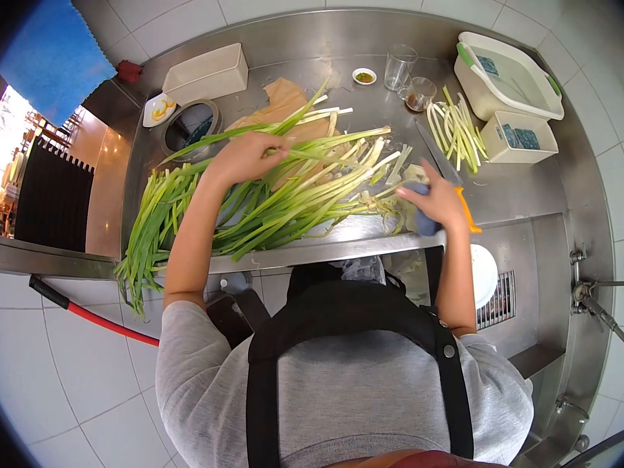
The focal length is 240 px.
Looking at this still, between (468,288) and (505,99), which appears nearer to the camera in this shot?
(468,288)

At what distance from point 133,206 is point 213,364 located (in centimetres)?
65.0

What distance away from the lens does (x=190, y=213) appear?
0.309 m

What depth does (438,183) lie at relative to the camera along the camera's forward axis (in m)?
0.360

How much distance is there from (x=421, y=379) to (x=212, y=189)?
0.331m

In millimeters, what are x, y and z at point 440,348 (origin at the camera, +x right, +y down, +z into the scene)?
(138, 126, 212)

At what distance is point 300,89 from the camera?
2.034ft

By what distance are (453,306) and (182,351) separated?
39.9 cm

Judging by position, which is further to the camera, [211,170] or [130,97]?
[130,97]

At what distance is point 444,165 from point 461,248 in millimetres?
332

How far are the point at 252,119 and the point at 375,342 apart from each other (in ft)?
2.015

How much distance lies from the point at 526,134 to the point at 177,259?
0.992m

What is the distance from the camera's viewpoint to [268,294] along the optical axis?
4.421ft

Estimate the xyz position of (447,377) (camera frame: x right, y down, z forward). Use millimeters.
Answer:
(132, 144, 179)

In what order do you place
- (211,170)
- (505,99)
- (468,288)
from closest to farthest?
(211,170) → (468,288) → (505,99)

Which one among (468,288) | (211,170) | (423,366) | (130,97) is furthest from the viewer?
(130,97)

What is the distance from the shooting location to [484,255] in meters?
0.689

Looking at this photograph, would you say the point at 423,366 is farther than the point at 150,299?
No

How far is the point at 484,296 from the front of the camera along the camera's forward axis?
0.674m

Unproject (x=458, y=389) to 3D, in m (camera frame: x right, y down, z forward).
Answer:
(0.139, 0.152, 0.164)

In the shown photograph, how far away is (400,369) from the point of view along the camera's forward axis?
192 millimetres

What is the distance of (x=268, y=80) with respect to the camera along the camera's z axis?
63.9 cm

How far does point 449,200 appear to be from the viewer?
13.40 inches
